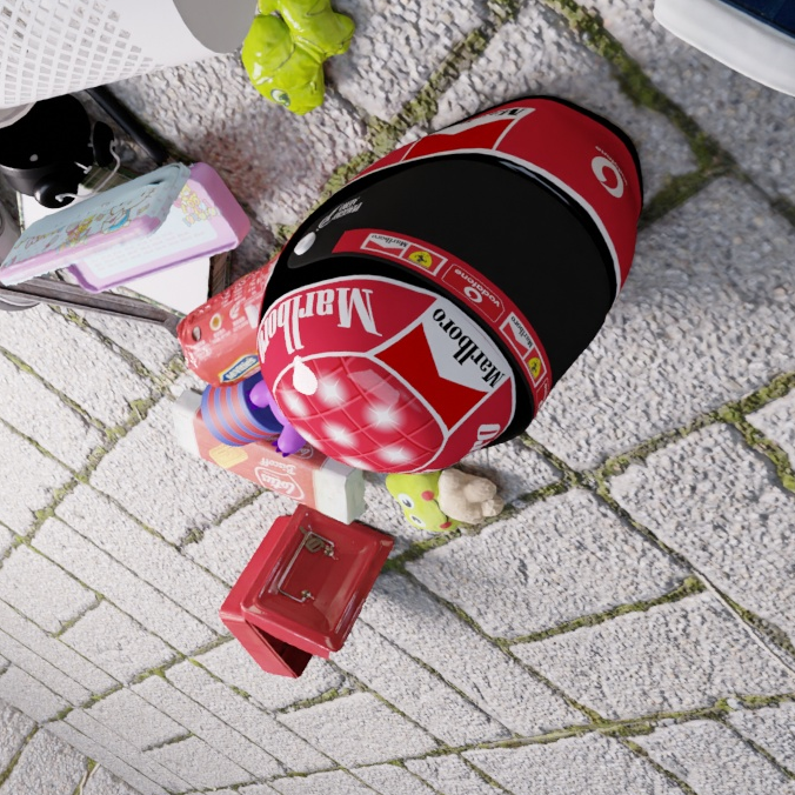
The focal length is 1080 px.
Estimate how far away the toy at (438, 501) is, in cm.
105.6
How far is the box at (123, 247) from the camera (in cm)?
97.3
